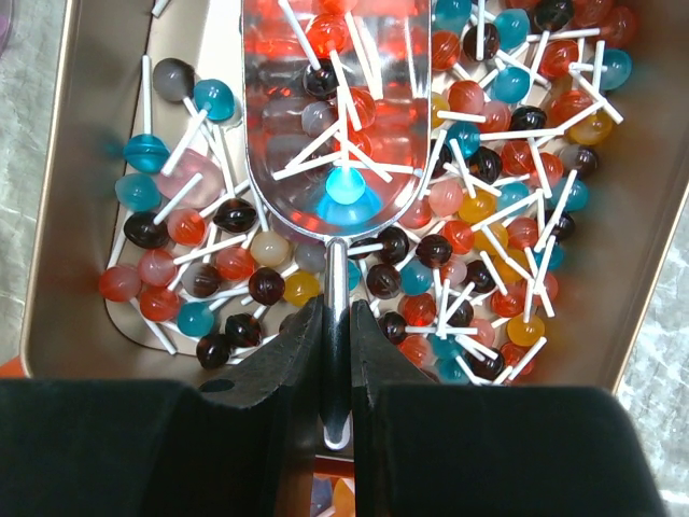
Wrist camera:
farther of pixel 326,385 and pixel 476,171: Pixel 476,171
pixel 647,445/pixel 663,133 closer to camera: Pixel 663,133
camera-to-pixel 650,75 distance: 16.1 centimetres
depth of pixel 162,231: 15.8 centimetres
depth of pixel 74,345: 14.4 centimetres
